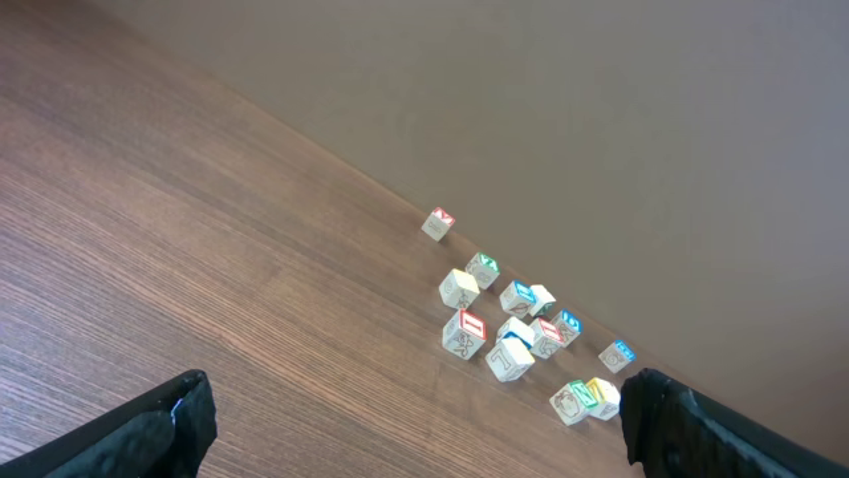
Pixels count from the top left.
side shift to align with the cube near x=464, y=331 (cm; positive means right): +4
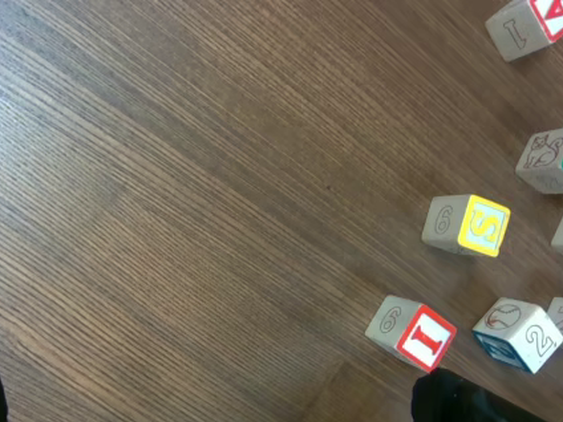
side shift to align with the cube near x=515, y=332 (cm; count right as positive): +18
